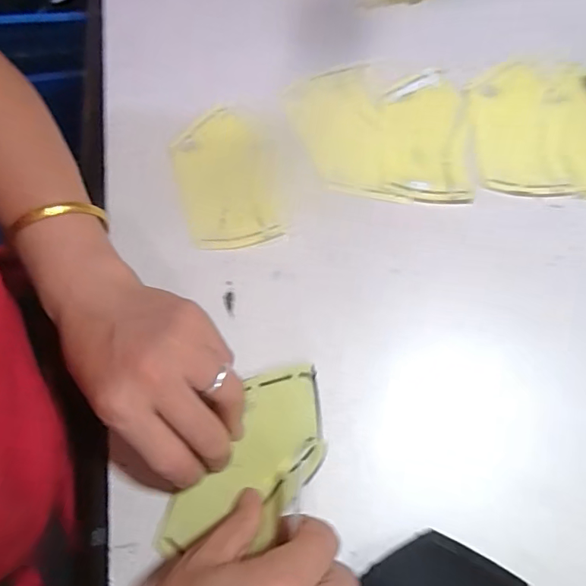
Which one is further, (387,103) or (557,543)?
(387,103)

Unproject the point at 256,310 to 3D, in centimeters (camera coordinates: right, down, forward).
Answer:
(-2.6, 1.3, 34.5)

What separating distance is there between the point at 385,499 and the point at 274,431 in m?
0.082

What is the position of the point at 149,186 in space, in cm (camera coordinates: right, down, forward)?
(-11.3, -8.4, 37.4)

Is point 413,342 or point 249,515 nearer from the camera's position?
point 249,515

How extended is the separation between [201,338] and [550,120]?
34.9 cm

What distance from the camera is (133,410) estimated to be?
24.5cm

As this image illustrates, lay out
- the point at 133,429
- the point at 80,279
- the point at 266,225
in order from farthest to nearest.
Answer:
the point at 266,225 > the point at 80,279 > the point at 133,429

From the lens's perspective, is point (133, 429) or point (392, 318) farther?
point (392, 318)

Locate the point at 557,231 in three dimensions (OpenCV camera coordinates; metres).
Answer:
(0.207, -0.048, 0.371)

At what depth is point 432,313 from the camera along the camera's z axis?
0.346 meters

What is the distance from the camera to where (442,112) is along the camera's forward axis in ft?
1.348

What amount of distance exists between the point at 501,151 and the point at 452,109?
5.7cm

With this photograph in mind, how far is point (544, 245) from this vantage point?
0.365 m

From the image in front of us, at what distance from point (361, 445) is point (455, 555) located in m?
0.082

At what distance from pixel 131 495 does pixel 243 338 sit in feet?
0.396

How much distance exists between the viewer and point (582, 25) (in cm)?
48.1

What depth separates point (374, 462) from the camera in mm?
308

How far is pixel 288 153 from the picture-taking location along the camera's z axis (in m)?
0.393

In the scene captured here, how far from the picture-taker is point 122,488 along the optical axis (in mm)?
295

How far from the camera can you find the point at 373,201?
14.86 inches

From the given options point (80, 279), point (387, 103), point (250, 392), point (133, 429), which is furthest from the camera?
point (387, 103)

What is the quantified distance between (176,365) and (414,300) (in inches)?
7.15
